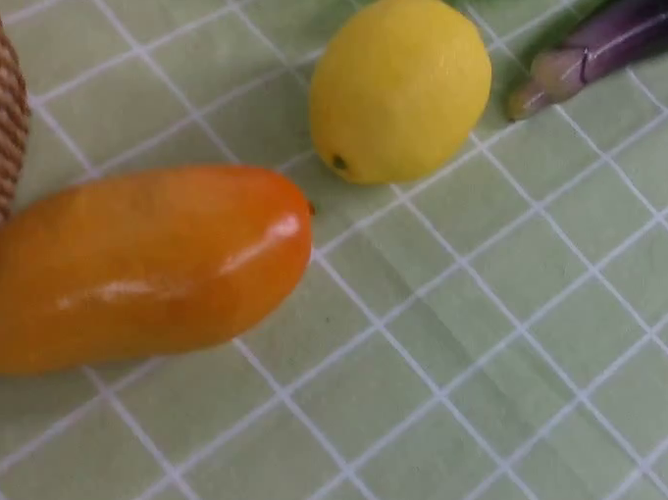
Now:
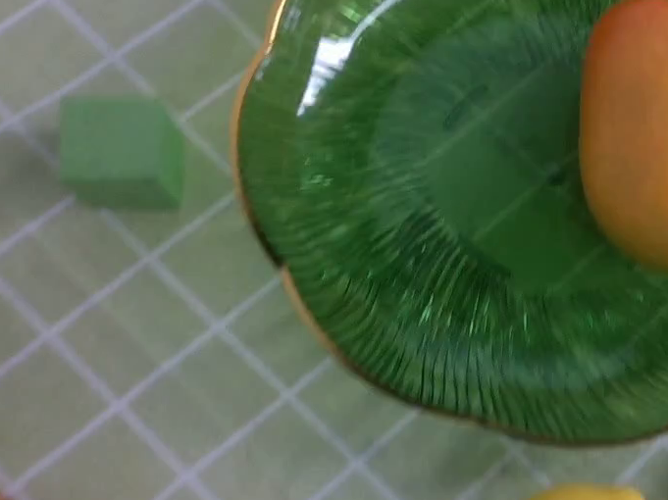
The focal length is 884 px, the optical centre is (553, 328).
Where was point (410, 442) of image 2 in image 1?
[282, 0]
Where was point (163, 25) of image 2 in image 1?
out of view
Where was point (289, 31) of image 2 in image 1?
out of view
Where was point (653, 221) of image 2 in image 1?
out of view
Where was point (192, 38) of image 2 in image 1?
out of view
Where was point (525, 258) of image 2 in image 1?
out of view
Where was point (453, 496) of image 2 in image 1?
[316, 46]
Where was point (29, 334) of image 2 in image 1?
out of view
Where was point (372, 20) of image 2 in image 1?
out of view
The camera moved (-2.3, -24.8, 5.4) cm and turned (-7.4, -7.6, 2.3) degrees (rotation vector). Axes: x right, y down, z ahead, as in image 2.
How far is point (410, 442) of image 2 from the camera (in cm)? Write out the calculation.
Same point in image 1: (282, 0)
Lens distortion: small
Without the rotation = (282, 0) rotated by (7.4, 7.6, -2.3) degrees = (379, -114)
Parallax in y = -114 − 442 = -556 px
Pixels from centre = -114 − 328 = -442 px
Depth = (focal length × move down − pixels from centre × move ahead) ÷ parallax = (884 × (-24.8) − (-442) × 5.4) ÷ (-556) = (-21923.2 − (-2386.8)) ÷ (-556) = -19536.4 ÷ (-556) = 35.1 cm
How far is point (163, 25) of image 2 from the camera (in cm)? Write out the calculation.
Same point in image 1: out of view, so can't triangulate
Depth ≈ 38.4 cm
